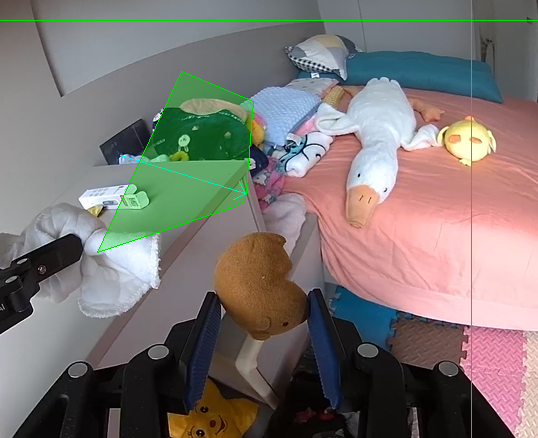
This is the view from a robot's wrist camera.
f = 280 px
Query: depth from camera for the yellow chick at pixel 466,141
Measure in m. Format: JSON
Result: {"estimate_m": 0.736}
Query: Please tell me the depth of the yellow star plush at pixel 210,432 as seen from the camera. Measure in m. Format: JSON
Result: {"estimate_m": 0.619}
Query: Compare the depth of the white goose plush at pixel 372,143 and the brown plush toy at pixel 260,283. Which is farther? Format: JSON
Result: {"estimate": "white goose plush"}
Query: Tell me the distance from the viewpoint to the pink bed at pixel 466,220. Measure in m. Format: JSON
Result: {"estimate_m": 0.600}
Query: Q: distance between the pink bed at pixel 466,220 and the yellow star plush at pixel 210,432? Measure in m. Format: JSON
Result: {"estimate_m": 0.934}
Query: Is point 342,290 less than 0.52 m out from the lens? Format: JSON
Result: {"estimate": false}
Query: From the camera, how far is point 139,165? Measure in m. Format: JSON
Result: {"estimate_m": 0.517}
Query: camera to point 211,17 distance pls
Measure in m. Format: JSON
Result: {"estimate_m": 0.939}
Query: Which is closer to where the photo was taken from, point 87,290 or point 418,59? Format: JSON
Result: {"estimate": "point 87,290"}
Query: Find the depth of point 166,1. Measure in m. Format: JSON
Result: {"estimate_m": 0.716}
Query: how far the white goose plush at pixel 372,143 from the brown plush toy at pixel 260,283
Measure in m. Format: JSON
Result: {"estimate_m": 0.788}
